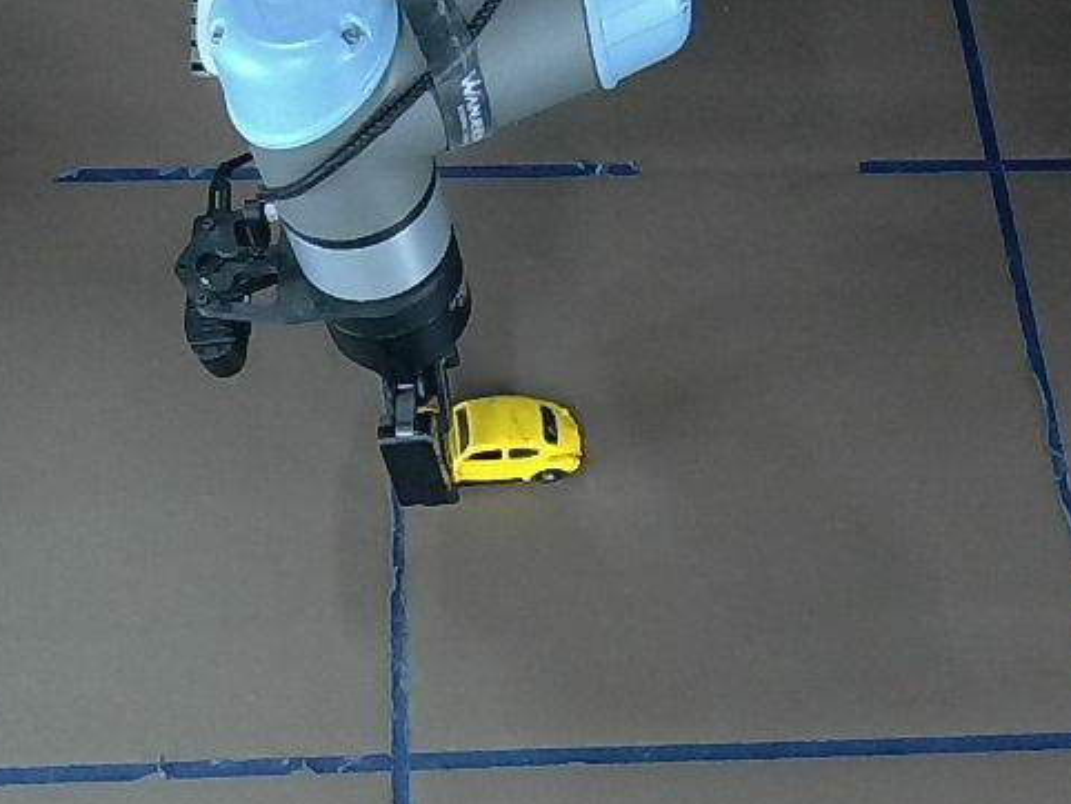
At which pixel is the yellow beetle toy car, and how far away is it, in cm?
(489, 438), 87.3 cm
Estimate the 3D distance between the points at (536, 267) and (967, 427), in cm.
28.4
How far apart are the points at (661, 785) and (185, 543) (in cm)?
30.3
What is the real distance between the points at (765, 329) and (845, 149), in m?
0.154
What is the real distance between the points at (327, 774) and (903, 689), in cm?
32.4
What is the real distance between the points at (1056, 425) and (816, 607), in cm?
19.9
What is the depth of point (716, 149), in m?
1.014
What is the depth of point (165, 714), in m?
0.838
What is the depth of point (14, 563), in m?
0.873
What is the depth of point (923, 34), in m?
1.063
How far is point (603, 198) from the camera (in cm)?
99.3
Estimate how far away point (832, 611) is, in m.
0.883
